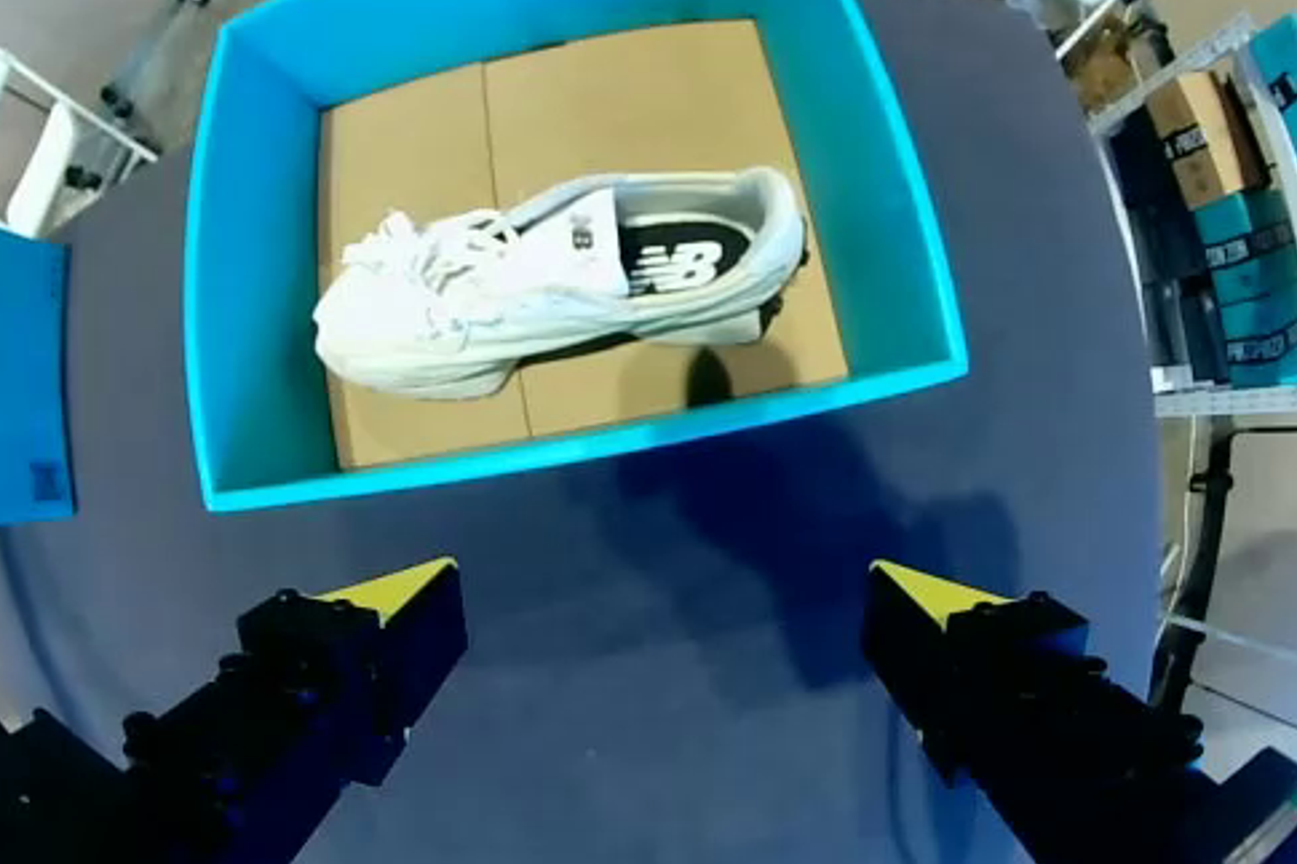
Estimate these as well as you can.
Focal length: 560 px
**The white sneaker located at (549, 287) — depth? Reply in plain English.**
0.250 m, roughly.

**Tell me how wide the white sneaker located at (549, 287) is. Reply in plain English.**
Something like 0.082 m.

